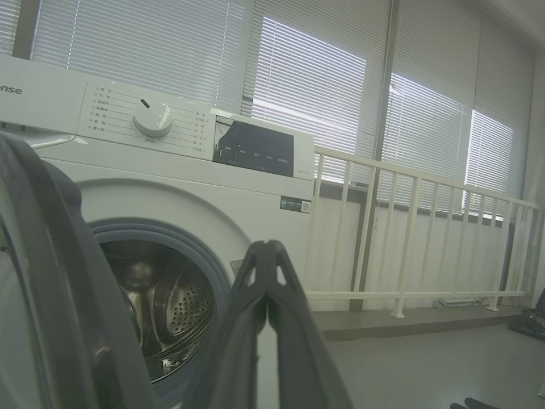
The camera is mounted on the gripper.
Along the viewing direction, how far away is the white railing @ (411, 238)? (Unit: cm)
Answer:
~155.5 centimetres.
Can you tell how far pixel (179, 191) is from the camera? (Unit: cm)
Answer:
~43.5 centimetres.
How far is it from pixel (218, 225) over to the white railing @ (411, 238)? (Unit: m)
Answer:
~1.387 metres.
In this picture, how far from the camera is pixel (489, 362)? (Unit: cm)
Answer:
~130.3 centimetres.
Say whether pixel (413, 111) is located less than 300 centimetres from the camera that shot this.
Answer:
Yes.
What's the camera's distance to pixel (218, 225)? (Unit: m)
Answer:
~0.471 metres.
